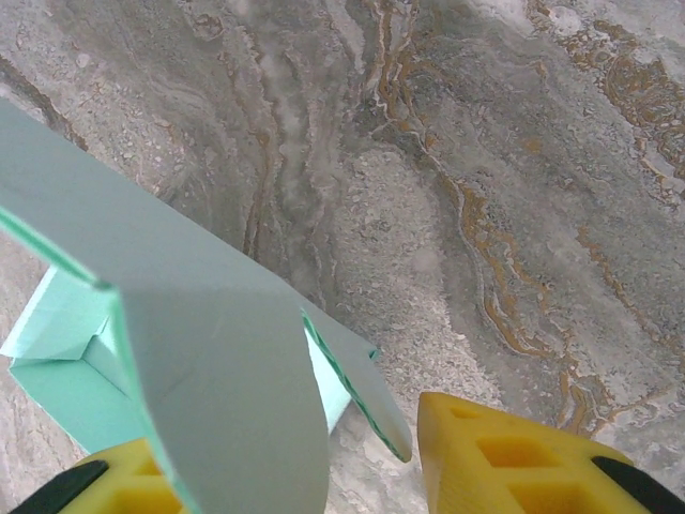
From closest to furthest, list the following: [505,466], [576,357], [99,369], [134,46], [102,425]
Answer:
[505,466] < [576,357] < [102,425] < [99,369] < [134,46]

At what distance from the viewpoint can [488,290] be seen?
0.19 metres

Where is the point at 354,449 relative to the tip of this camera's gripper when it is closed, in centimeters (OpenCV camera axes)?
(0.4, 5.6, 10.5)

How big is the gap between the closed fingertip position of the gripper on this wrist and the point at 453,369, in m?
0.11

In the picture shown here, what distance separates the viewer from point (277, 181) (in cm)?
22.9

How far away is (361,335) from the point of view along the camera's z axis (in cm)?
20.6

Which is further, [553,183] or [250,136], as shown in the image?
[250,136]

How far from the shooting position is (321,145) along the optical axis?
0.741 feet

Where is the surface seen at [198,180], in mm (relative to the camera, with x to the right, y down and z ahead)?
(-84, -45, 242)

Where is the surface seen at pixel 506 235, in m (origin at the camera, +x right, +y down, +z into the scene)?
(0.076, -0.011, 0.196)

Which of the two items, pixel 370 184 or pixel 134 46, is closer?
pixel 370 184

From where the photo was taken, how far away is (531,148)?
19.9 cm

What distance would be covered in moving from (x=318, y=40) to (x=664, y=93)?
0.17m

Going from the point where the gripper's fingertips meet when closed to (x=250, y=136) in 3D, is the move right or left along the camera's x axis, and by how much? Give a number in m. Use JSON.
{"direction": "left", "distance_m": 0.054}

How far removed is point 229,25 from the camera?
0.25 meters

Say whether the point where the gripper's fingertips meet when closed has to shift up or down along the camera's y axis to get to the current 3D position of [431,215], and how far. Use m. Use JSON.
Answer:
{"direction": "up", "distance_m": 0.056}

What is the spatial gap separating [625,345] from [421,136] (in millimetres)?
133

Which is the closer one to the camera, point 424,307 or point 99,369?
point 424,307

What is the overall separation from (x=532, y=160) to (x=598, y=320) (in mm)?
79

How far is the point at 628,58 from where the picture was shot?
0.19m

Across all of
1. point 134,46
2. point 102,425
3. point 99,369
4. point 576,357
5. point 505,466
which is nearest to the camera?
point 505,466

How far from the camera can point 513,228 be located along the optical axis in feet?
0.64

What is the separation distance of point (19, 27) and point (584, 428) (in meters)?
0.43

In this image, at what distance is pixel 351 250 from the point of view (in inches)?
8.39

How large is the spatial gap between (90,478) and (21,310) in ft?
0.85

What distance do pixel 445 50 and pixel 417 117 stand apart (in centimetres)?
3.8

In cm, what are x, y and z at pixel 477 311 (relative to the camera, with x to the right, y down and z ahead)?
(6.2, 2.5, 19.4)
